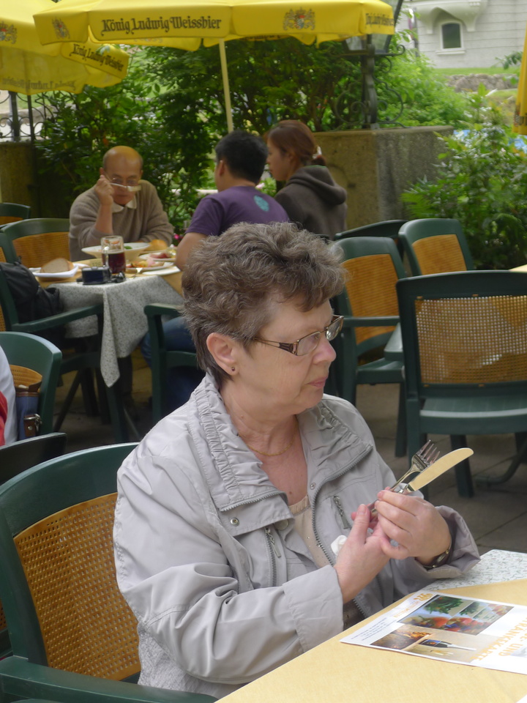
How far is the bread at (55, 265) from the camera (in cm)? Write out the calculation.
Edges: (40, 270), (73, 266)
True span ≈ 12.5 cm
Span in pixels = √((73 − 40)² + (270 − 266)²) = 33 px
Focal length ≈ 1620 px
Distance = focal length × true span / span in pixels = 1620 × 12.5 / 33 = 613.6 cm
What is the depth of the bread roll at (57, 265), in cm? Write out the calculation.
Edges: (40, 269), (72, 264)
True span ≈ 12.4 cm
Span in pixels = √((72 − 40)² + (269 − 264)²) = 32 px
Distance = focal length × true span / span in pixels = 1620 × 12.4 / 32 = 627.8 cm
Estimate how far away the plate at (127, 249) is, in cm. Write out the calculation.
Edges: (81, 250), (149, 246)
True span ≈ 28.4 cm
Span in pixels = √((149 − 81)² + (250 − 246)²) = 68 px
Distance = focal length × true span / span in pixels = 1620 × 28.4 / 68 = 676.6 cm
